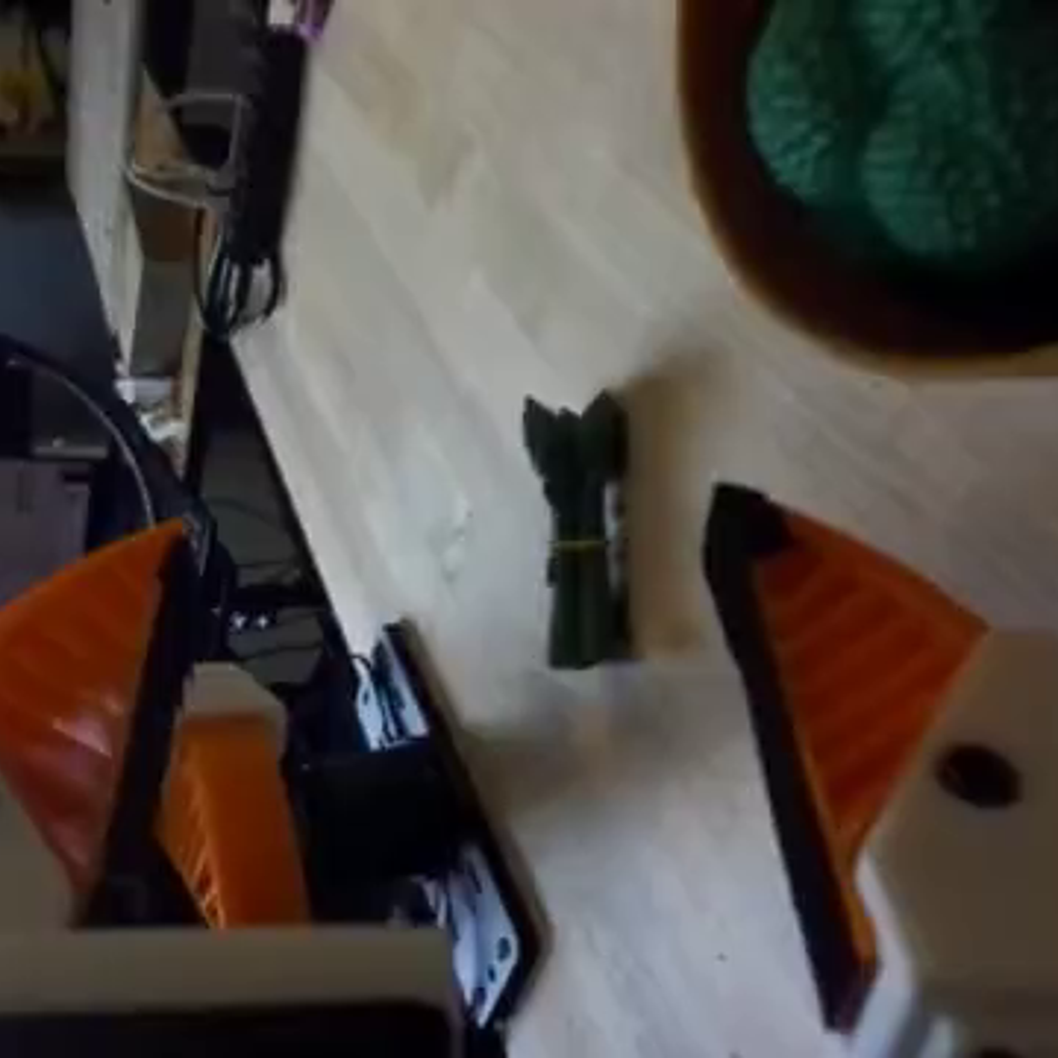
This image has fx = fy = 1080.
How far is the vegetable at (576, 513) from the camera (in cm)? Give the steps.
Actual span: about 9.7 cm
Endpoints: (575, 413), (579, 668)
Span in pixels = sqrt((579 - 575)^2 + (668 - 413)^2) = 255 px
Distance = focal length * actual span / span in pixels = 1080 * 9.7 / 255 = 41.1 cm
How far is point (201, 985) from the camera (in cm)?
11.1
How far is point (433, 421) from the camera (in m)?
0.564
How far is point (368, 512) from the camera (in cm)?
64.9
